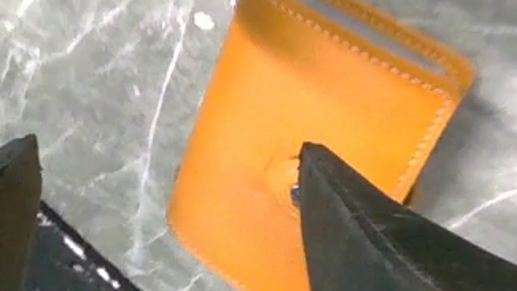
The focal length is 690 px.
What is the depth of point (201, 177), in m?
0.235
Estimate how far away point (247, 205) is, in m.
0.223
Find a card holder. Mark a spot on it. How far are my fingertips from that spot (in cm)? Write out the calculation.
Where the fingertips would meet: pixel (165, 155), depth ≈ 14.9 cm
Card holder: pixel (331, 78), depth ≈ 19.4 cm
Ahead = object depth − fingertip depth = 19.4 − 14.9 = 4.5 cm
Right of the fingertips ≈ 4.5 cm
Down from the fingertips ≈ -1.6 cm
Straight-line distance = √(ahead² + right² + down²) = √(4.5² + 4.5² + (-1.6)²) = 6.6 cm
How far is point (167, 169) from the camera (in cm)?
28.0
